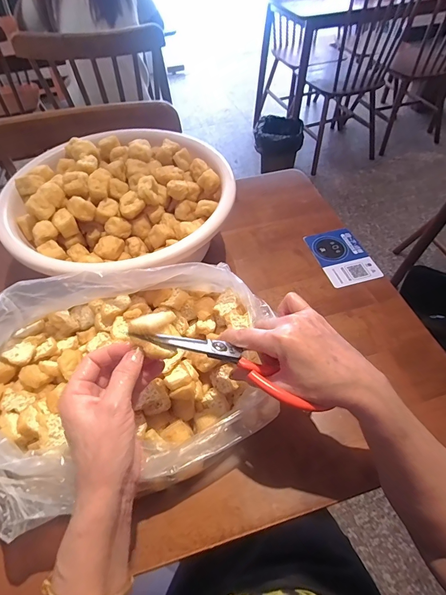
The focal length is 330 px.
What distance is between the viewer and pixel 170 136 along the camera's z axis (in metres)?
0.564

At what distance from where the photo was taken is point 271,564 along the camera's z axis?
1.453 feet

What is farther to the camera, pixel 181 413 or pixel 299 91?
pixel 299 91

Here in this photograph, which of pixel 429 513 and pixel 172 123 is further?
pixel 172 123

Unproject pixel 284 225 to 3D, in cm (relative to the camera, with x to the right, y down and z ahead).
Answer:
(11.7, -13.8, 63.6)

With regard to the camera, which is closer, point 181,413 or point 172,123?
point 181,413

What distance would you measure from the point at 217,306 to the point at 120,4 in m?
1.296

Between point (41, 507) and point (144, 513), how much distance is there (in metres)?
0.111

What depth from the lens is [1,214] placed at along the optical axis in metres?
0.467

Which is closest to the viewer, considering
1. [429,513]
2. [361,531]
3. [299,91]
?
[429,513]

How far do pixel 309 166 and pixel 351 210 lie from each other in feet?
1.519

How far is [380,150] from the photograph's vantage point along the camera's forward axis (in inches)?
90.52

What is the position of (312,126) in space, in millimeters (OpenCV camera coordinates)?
(565, -1076, 2098)

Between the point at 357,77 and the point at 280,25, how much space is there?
786mm

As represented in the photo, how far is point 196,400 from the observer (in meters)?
0.379

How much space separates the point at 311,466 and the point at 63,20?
1490mm

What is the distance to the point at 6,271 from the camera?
0.567m

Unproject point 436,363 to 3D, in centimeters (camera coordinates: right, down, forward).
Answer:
(28.5, 8.8, 44.2)

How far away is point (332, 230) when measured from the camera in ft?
2.024

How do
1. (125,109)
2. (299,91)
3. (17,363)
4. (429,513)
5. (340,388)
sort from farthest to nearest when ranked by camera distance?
1. (299,91)
2. (125,109)
3. (17,363)
4. (429,513)
5. (340,388)

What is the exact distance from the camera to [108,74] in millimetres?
1080

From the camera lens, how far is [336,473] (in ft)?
1.202

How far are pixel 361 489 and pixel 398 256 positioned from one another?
1.507m
